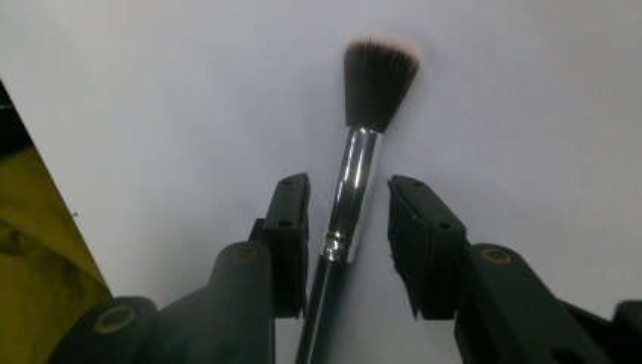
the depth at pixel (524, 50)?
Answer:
Approximately 11.2cm.
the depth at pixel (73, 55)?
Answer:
Approximately 15.5cm.
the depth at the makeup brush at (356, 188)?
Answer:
Approximately 11.8cm.
